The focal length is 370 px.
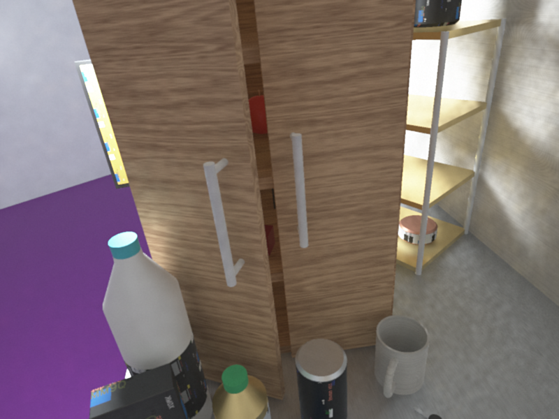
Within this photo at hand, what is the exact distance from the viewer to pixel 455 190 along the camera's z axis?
0.934 m

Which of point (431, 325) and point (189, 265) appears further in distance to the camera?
point (431, 325)

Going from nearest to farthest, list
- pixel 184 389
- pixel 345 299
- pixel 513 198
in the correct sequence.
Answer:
pixel 184 389, pixel 345 299, pixel 513 198

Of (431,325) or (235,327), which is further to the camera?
(431,325)

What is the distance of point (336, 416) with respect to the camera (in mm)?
488

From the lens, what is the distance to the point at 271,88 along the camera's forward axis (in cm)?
41.6

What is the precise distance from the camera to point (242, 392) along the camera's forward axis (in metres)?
0.437

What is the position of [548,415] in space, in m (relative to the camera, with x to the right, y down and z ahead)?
(0.364, 0.280, 0.506)

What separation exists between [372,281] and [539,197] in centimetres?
37.4

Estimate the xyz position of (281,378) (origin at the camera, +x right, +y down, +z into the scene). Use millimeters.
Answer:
(3, 246, 543)

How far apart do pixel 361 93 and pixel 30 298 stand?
2371 millimetres

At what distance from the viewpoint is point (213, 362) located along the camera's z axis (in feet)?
1.877

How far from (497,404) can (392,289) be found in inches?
8.20

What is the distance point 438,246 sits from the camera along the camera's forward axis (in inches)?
33.26

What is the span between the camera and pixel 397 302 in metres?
0.719

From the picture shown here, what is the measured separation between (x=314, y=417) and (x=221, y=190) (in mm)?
322

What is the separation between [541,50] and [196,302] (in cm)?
68.9

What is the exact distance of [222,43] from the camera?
328 mm

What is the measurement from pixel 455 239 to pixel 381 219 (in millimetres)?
454

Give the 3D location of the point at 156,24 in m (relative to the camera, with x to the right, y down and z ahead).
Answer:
(-0.113, -0.169, 0.340)

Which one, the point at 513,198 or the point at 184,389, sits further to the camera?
the point at 513,198

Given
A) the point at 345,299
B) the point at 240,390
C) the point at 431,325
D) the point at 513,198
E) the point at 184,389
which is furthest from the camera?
the point at 513,198

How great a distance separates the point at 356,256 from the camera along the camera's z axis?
53.9 cm
